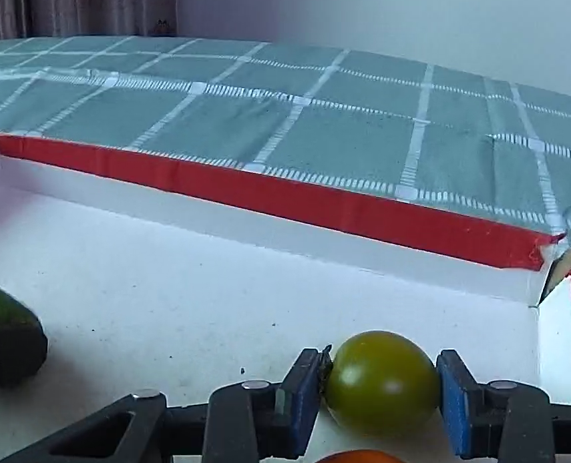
<question>How far away does the red-rimmed tray at (277, 201) sit from the point where this was shot in inches?</question>
<answer>8.6</answer>
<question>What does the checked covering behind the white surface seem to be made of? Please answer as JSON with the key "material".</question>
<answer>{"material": "fabric"}</answer>
<question>How far into the scene is the point at (555, 209), counting from the camera in inches?</question>
<answer>10.4</answer>
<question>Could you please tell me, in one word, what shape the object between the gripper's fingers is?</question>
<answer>Round</answer>
<question>distance camera the small tomato at (383, 379)
Report lengths in inches.</question>
<answer>4.7</answer>
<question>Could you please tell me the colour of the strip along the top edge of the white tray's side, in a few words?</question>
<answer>It is red.</answer>
